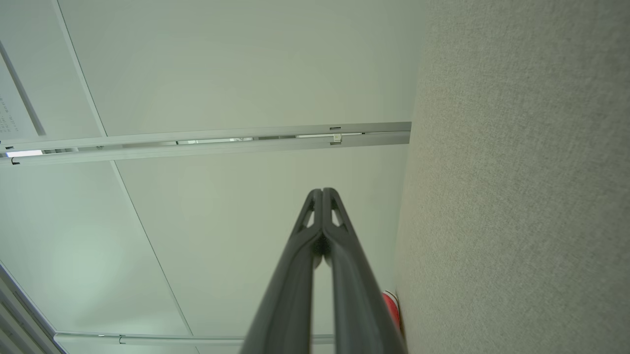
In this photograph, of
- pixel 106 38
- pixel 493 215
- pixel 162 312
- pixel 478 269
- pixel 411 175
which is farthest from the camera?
pixel 162 312

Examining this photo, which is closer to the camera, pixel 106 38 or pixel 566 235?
pixel 566 235

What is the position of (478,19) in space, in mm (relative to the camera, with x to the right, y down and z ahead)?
(131, -126, 192)

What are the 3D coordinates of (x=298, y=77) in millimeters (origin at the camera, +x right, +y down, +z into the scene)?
(-37, -207, 516)

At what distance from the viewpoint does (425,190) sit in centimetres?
31.5

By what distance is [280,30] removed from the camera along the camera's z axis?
0.486m

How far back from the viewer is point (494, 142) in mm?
183

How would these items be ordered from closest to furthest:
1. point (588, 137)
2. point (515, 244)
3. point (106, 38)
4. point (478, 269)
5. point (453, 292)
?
point (588, 137) → point (515, 244) → point (478, 269) → point (453, 292) → point (106, 38)

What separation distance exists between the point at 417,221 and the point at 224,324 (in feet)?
3.089

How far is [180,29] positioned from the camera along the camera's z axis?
1.604 ft

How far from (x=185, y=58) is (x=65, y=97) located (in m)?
0.340

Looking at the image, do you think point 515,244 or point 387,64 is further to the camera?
point 387,64

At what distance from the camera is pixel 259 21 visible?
0.483 m

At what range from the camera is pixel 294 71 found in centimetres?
51.1

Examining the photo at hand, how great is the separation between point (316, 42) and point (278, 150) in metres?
0.252

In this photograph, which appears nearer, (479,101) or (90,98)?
(479,101)

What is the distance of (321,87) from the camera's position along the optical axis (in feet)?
1.727

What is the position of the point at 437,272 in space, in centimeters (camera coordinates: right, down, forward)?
(14.8, 11.7, 29.2)

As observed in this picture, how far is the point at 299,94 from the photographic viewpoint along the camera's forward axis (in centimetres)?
53.0

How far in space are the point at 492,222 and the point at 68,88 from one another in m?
0.849

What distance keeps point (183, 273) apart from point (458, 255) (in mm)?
870

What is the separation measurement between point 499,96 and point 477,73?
0.034m

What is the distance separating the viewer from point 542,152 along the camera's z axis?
0.145 meters
